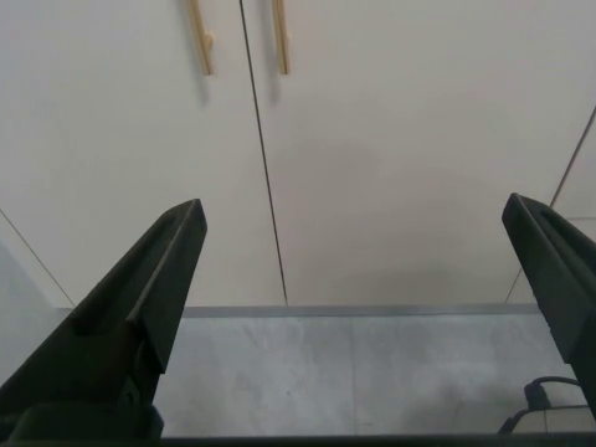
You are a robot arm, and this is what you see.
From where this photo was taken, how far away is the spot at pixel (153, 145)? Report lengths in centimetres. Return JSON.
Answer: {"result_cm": 49.7}
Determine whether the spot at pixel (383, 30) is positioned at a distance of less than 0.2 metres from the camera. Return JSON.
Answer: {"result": false}
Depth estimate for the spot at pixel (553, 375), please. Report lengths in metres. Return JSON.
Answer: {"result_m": 0.676}
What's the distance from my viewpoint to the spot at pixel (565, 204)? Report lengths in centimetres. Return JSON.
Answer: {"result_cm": 53.2}
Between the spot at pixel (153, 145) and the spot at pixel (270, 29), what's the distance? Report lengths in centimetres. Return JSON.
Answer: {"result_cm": 20.2}
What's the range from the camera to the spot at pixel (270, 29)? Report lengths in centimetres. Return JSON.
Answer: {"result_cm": 39.7}
